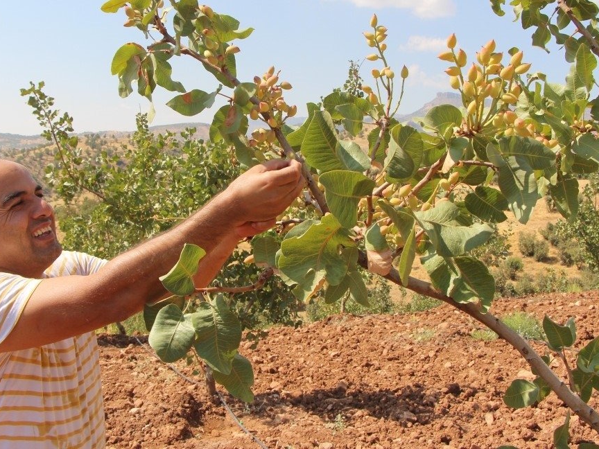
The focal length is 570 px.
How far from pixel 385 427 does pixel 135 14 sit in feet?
12.5

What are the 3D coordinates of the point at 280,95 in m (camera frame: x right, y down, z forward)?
(-0.04, -0.27, 1.19)

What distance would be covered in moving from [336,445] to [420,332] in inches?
111

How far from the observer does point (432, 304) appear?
10.0m

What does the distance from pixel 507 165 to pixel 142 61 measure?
736mm

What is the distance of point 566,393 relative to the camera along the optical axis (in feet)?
4.24

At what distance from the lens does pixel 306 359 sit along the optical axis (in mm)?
5966

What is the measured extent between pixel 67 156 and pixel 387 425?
12.9 ft

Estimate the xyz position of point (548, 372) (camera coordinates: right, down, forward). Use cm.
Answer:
(55, 33, 130)

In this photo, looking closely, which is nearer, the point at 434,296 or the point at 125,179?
the point at 434,296

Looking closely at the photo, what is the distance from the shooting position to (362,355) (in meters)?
5.98

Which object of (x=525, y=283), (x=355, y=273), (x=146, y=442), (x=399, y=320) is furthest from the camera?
(x=525, y=283)

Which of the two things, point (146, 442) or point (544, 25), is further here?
point (146, 442)

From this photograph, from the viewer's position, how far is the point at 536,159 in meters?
0.99

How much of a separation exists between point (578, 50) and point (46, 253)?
1523 millimetres

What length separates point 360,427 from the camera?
4.35m

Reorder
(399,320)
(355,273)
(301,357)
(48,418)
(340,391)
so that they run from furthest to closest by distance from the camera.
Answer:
(399,320) → (301,357) → (340,391) → (48,418) → (355,273)

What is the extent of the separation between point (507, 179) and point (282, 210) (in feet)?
1.58

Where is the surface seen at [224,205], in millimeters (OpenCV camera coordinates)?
(-171, -43, 1297)

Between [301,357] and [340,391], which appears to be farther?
[301,357]

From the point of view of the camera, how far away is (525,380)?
4.86 ft

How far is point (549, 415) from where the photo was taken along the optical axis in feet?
13.5

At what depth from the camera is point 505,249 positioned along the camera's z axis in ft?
49.8
